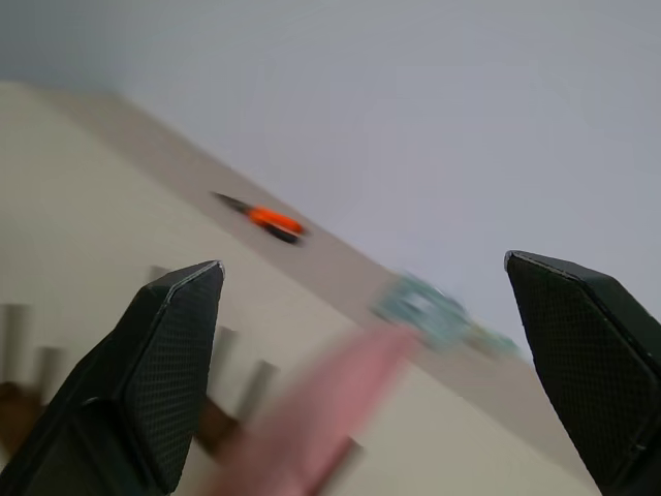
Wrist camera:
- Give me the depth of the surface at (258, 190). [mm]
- 730 mm
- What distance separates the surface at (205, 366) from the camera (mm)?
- 88 mm
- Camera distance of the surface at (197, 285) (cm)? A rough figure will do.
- 9 cm
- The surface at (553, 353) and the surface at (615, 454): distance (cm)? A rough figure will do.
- 2 cm
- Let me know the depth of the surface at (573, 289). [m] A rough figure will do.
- 0.07 m
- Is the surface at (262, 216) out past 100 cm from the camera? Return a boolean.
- False
